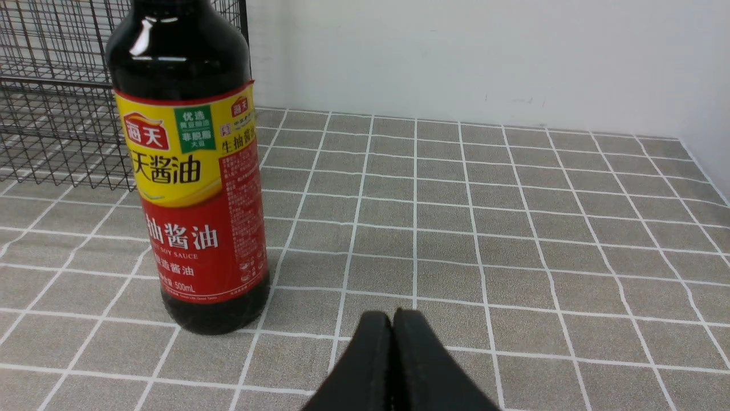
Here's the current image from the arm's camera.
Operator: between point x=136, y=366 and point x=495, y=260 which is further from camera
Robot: point x=495, y=260
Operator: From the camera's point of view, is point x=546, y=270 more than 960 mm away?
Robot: No
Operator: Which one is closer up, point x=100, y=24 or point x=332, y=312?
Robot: point x=332, y=312
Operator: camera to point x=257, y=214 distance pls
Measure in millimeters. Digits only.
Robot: 298
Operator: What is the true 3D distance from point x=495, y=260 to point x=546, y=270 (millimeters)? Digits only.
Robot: 38
